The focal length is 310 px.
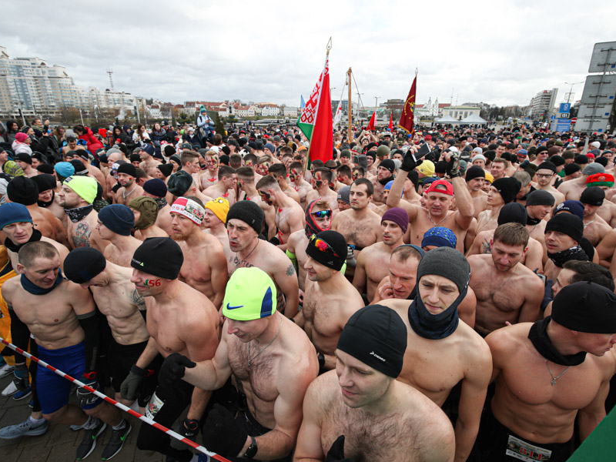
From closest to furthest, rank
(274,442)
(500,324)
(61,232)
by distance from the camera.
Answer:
(274,442), (500,324), (61,232)

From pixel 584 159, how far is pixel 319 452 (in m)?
11.7

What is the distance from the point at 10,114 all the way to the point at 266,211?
5559cm

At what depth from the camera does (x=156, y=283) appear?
9.32 ft

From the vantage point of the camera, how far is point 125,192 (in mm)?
6971

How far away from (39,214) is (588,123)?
14.6 meters

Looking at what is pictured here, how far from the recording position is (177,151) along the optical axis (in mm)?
14428

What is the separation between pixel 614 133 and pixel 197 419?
54.2 metres

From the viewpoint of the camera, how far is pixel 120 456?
3390 mm

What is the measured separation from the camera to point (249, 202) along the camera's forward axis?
380 centimetres

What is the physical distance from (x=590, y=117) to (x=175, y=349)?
13084mm

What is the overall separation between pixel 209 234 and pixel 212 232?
1.28 ft

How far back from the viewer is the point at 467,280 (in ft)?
7.59

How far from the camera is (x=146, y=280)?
2.79 m

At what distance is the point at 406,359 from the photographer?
7.85ft

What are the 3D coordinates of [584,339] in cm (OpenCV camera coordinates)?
(187, 74, 206)

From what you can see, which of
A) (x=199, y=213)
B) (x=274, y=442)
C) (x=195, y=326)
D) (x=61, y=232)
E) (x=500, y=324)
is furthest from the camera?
(x=61, y=232)

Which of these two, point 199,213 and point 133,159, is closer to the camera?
point 199,213

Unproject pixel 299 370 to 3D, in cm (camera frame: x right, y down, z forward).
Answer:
(-6, 100, 220)

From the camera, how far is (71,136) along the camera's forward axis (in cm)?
1066

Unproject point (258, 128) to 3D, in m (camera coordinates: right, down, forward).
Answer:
(-6.12, -12.66, 37.87)

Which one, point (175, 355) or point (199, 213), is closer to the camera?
point (175, 355)
